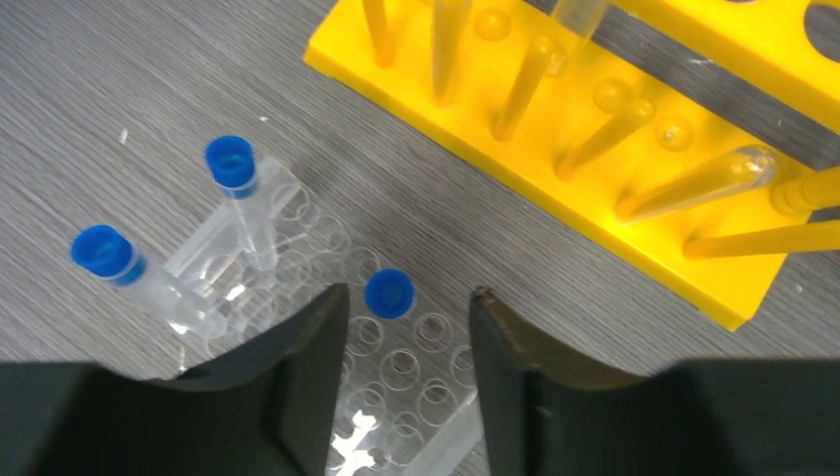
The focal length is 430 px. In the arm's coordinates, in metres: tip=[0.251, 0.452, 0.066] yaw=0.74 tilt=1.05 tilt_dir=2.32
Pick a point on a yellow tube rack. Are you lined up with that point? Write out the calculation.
Yellow tube rack: pixel (669, 141)
Where the gripper would land if lowered straight down: (406, 295)
Gap right in the image ≈ 0.114 m
Gap up in the image ≈ 0.067 m
Image right, in the arm's axes = (cos(yaw), sin(yaw)) = (cos(0.74), sin(0.74)) = (0.738, 0.674)
Image up, in the arm's axes = (-sin(yaw), cos(yaw)) = (-0.674, 0.738)
Move = gap right × image right + gap up × image up = 0.114 × (0.738, 0.674) + 0.067 × (-0.674, 0.738) = (0.039, 0.126) m
New position = tip + move = (0.251, 0.452) + (0.039, 0.126) = (0.290, 0.578) m
Distance to move = √(0.039² + 0.126²) = 0.132 m
Lined up (within 0.02 m)? 0.132 ≥ 0.02, so no
